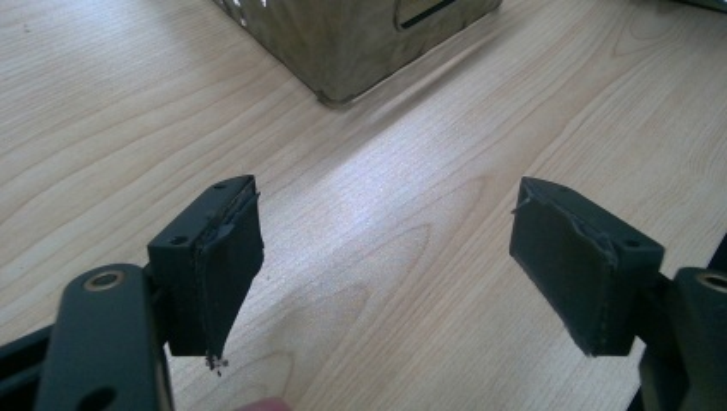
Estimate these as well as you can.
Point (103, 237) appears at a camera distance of 14 cm.
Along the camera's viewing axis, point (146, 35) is 19 cm out.
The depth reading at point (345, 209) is 16 cm.
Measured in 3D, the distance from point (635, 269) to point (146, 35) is 23 cm.
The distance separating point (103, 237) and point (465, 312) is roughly 15 cm.
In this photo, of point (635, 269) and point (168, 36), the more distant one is point (168, 36).
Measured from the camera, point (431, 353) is 14 cm away.
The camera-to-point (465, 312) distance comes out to 15 cm.
